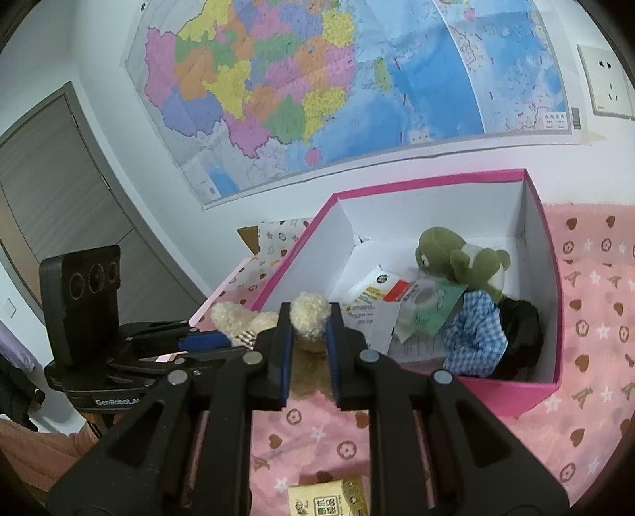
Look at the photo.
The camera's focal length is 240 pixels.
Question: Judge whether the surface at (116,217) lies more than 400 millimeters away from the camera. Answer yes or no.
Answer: Yes

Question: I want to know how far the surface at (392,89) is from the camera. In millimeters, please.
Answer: Approx. 245 millimeters

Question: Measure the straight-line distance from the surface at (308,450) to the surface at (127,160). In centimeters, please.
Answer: Approx. 134.5 centimeters

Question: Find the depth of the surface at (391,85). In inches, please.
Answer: Approx. 9.5 inches

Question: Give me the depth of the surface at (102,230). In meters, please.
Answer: Approx. 1.020 meters

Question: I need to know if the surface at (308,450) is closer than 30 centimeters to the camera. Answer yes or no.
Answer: Yes

